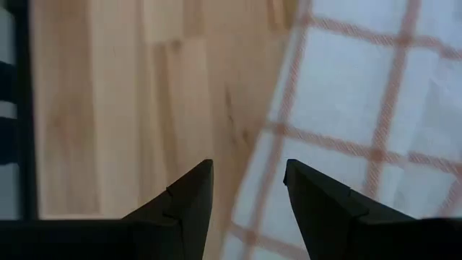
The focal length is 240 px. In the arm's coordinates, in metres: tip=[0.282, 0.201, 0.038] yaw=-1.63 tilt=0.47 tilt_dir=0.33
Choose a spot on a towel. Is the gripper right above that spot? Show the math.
Towel: at (364, 116)
Going straight down, the gripper lands at: (259, 164)
Gap right in the image ≈ 0.065 m
Gap up in the image ≈ 0.030 m
Image right, in the arm's axes = (cos(yaw), sin(yaw)) = (cos(-1.63), sin(-1.63)) = (-0.059, -0.998)
Image up, in the arm's axes = (-sin(yaw), cos(yaw)) = (0.998, -0.059)
Move = gap right × image right + gap up × image up = 0.065 × (-0.059, -0.998) + 0.030 × (0.998, -0.059) = (0.026, -0.067) m
New position = tip + move = (0.282, 0.201) + (0.026, -0.067) = (0.308, 0.134) m
Length of the move = √(0.026² + (-0.067)²) = 0.072 m
Lined up (within 0.02 m)? 0.072 ≥ 0.02, so no
